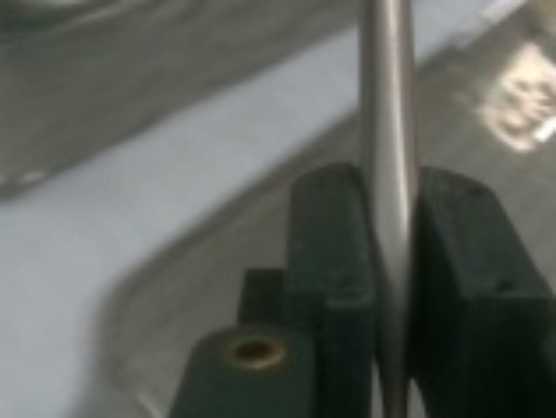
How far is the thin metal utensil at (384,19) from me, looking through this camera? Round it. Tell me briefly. Maybe 9cm.
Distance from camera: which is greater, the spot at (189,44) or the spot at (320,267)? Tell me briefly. the spot at (189,44)
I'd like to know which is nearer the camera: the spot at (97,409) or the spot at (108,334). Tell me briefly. The spot at (108,334) sits closer.
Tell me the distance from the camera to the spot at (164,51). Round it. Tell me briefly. The spot at (164,51) sits about 20cm away.
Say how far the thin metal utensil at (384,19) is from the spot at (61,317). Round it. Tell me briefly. Around 15cm.
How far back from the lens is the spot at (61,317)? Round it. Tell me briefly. Estimated at 21cm.
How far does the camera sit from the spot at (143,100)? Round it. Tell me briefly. 22cm.
